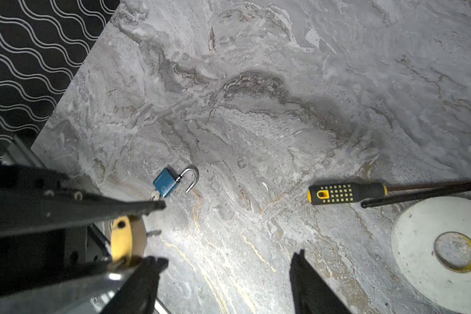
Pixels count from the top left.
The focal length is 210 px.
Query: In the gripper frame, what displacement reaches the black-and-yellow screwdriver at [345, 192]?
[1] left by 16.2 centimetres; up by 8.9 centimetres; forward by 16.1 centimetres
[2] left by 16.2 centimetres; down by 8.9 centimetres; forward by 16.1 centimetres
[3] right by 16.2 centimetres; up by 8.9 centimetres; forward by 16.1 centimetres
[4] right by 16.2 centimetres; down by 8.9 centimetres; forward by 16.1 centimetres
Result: 4
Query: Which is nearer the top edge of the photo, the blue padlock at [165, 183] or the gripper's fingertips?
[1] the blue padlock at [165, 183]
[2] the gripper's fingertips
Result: 1
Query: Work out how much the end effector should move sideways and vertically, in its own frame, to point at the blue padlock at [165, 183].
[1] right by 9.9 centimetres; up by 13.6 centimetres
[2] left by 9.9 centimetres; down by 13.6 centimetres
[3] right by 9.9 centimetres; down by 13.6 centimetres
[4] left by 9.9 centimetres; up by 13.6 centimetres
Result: 2
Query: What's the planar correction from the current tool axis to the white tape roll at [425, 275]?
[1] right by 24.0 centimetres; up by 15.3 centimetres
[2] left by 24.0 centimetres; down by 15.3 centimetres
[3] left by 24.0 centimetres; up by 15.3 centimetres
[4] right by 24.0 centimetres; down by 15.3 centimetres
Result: 4
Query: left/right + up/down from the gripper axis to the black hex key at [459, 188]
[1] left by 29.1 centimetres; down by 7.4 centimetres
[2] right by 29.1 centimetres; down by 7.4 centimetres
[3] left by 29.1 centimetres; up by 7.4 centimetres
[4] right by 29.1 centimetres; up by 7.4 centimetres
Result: 2
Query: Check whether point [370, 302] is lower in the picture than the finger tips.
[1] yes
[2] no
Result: 1
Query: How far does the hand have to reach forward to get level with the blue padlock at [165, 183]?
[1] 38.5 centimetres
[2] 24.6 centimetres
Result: 2
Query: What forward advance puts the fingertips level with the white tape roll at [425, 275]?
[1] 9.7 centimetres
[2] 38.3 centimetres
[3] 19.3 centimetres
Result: 1
